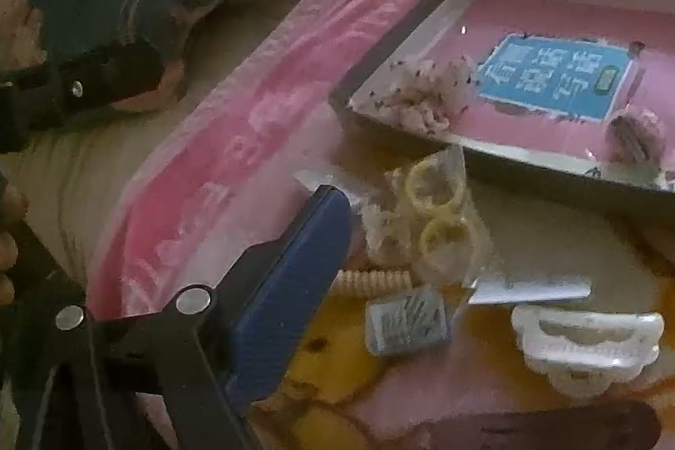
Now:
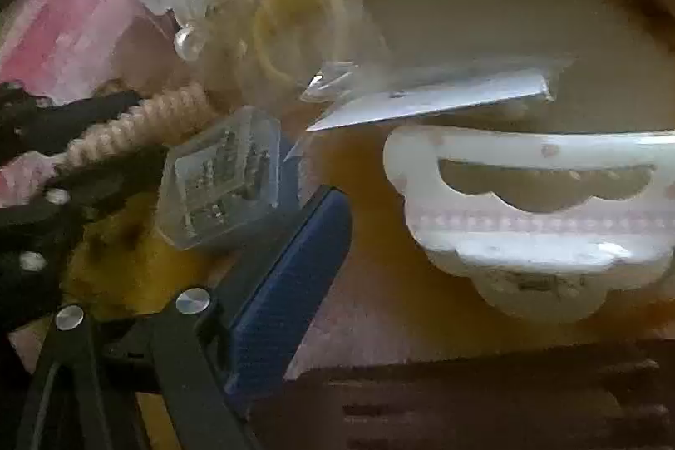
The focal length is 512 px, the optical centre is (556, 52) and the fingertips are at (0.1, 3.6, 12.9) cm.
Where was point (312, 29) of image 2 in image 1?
[459, 245]
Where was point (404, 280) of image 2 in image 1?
[511, 376]
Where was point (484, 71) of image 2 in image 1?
[556, 279]
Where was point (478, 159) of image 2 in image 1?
[557, 321]
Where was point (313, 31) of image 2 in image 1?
[460, 246]
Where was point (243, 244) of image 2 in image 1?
[416, 354]
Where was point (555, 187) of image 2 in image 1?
[591, 335]
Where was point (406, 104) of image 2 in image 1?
[518, 293]
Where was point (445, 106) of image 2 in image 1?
[540, 298]
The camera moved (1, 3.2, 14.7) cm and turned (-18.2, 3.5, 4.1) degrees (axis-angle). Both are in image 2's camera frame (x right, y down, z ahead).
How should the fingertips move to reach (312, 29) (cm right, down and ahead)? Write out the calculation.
Same point in image 1: (459, 245)
Lens distortion: too large to triangulate
Depth ≈ 15.3 cm
Right of the camera ≈ -7.9 cm
Down from the camera ≈ -0.7 cm
From the fingertips = (right, down, depth) - fingertips = (-7.9, -0.7, 15.3) - (0.1, 3.6, 12.9) = (-8.0, -4.3, 2.4) cm
Between the fingers? no
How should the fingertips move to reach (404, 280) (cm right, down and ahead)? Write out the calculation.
Same point in image 1: (511, 376)
Lens distortion: too large to triangulate
Depth ≈ 11.8 cm
Right of the camera ≈ -3.9 cm
Down from the camera ≈ 5.9 cm
From the fingertips = (right, down, depth) - fingertips = (-3.9, 5.9, 11.8) - (0.1, 3.6, 12.9) = (-4.0, 2.3, -1.1) cm
Between the fingers? no
